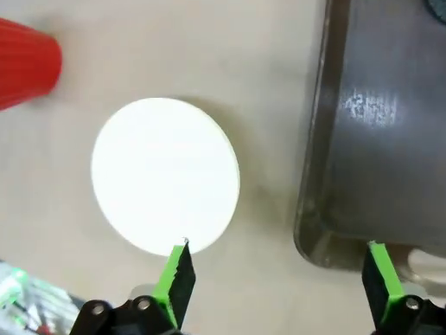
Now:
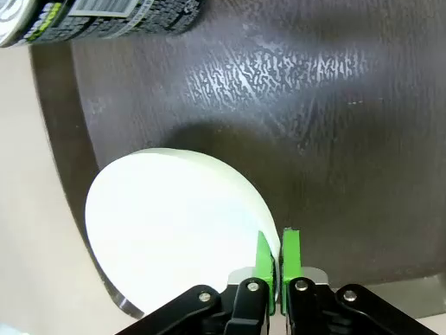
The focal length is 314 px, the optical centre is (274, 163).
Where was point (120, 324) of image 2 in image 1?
[238, 275]
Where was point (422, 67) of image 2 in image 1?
out of view
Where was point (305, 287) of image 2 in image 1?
on the gripper
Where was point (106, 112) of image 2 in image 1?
[371, 53]
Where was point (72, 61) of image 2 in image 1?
out of view
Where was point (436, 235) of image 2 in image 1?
out of view
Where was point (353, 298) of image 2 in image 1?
on the gripper
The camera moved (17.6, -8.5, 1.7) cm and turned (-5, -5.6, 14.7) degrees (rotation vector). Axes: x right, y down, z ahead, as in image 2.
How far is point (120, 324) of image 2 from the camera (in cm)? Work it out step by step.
In image 1: (238, 275)
Lens distortion: too large to triangulate
Depth by eye ≈ 26.7 cm
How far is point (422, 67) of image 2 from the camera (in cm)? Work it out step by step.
In image 1: out of view, so can't triangulate
Depth by eye ≈ 15.3 cm
